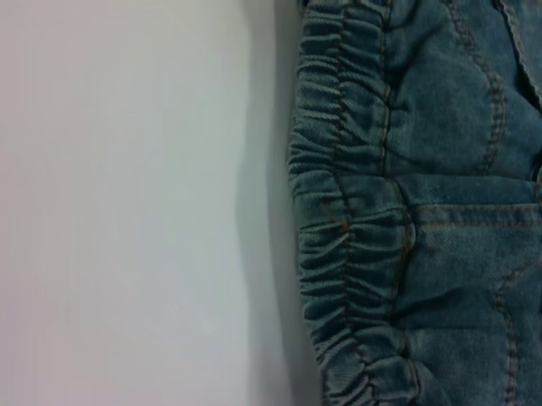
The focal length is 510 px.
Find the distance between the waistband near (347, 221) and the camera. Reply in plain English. About 8.3in from the camera.
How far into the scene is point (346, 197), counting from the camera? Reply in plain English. Close to 8.5in.
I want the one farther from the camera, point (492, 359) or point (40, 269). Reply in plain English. That would be point (492, 359).
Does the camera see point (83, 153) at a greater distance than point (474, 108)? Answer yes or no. no
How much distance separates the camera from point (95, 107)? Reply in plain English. It's 7.2in away.
